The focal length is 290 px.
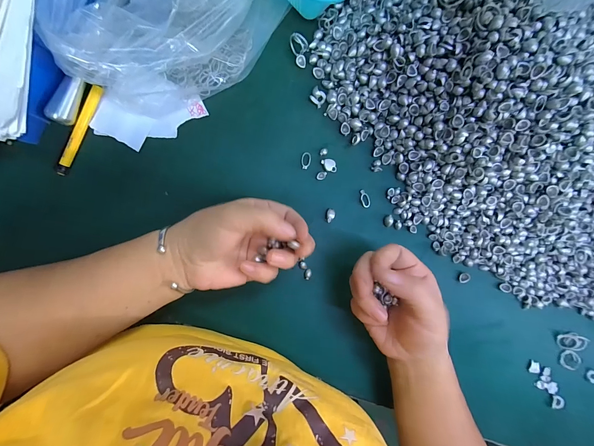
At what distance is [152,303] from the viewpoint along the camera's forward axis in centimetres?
22.9

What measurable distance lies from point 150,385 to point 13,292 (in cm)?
12.3

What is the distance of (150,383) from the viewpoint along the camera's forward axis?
0.549ft

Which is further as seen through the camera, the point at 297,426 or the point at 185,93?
the point at 185,93

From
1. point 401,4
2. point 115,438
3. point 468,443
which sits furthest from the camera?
point 401,4

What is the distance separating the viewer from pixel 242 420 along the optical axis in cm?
18.0

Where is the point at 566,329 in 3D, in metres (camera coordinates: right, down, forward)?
(0.333, 0.132, 0.353)

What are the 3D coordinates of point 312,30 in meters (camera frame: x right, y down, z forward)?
(0.017, -0.206, 0.306)

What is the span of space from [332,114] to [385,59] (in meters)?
0.074

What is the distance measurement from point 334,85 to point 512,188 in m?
0.217

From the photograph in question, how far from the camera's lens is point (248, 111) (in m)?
0.296

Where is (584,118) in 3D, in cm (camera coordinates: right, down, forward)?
(27.2, -9.8, 26.9)

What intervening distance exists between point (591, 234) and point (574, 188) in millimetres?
73

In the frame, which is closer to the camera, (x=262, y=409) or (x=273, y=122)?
(x=262, y=409)

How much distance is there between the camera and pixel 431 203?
318mm

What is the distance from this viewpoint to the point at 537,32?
256 millimetres

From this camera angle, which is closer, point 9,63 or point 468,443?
point 9,63

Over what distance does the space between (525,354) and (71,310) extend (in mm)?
471

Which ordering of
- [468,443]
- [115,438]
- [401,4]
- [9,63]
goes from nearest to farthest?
[115,438] < [9,63] < [468,443] < [401,4]

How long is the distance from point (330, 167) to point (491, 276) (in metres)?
0.231

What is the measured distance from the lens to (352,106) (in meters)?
0.305

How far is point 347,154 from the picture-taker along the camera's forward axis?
314 millimetres

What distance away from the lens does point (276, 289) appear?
11.95 inches
